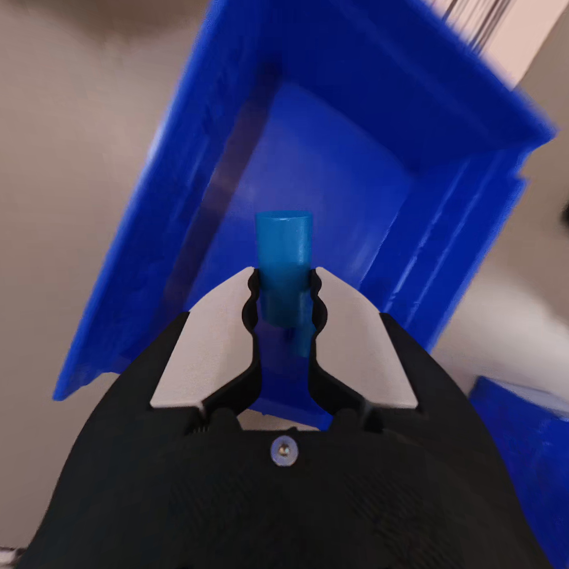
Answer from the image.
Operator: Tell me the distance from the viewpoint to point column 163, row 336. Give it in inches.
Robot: From the viewpoint of this photo, point column 163, row 336 is 3.3 inches away.
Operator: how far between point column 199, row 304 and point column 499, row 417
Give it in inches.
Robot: Straight-line distance, point column 199, row 304 to point column 499, row 417: 17.6 inches.
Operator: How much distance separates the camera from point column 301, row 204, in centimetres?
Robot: The range from the camera to point column 301, row 204 is 23.3 centimetres.
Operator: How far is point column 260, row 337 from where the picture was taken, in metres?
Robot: The estimated depth of point column 260, row 337 from the camera is 0.255 metres.
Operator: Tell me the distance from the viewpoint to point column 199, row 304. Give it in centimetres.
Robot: The z-distance from the camera to point column 199, row 304 is 9.8 centimetres.
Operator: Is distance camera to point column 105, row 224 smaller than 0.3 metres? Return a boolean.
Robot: true
